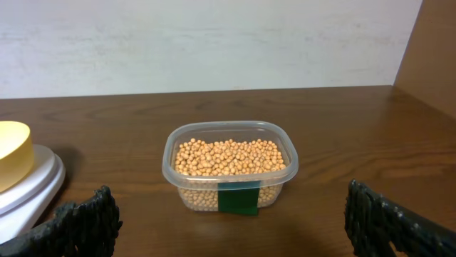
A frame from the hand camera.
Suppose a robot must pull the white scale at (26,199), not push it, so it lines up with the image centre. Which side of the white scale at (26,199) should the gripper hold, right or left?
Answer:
right
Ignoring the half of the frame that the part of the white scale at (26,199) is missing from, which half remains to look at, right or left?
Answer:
left
